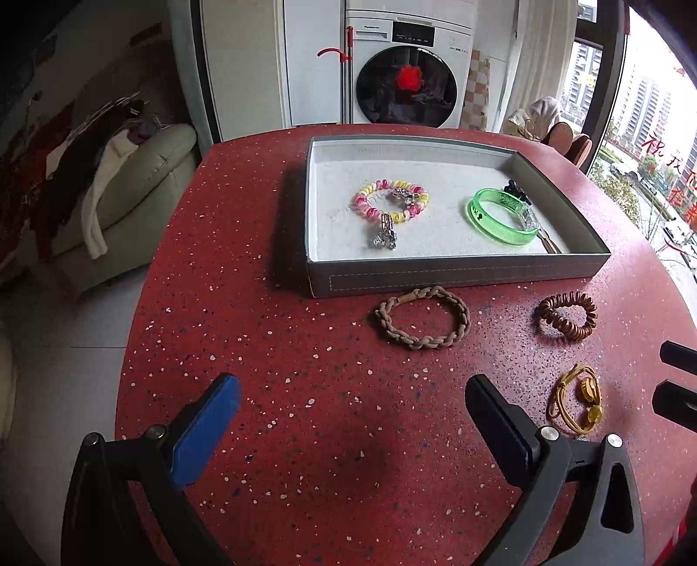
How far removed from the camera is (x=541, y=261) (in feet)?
0.55

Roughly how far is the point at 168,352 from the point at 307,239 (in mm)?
128

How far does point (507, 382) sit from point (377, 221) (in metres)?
0.16

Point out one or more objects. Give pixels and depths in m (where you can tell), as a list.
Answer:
- brown spiral tie [565,315]
- yellow hair tie [578,404]
- grey tray [452,279]: 0.176 m
- green bangle [500,216]
- washing machine [404,73]: 0.889 m
- braided tan bracelet [423,317]

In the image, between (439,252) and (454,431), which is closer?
(454,431)

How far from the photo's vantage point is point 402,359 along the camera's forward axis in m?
0.16

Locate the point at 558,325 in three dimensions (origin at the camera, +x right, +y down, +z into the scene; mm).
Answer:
(151, 20, 153)

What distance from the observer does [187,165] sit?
30.15 inches

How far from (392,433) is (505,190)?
0.28 metres

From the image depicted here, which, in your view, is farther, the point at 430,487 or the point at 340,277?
the point at 340,277

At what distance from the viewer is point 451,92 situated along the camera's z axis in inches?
37.99

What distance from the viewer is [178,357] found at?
0.509 ft

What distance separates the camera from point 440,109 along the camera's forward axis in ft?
3.43

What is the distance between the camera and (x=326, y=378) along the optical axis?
0.15m

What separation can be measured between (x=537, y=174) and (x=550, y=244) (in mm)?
125

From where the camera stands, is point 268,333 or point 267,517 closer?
point 267,517

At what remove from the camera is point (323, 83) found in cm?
93.6

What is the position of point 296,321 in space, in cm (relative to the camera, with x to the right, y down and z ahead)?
(-3.6, 1.5, 17.2)
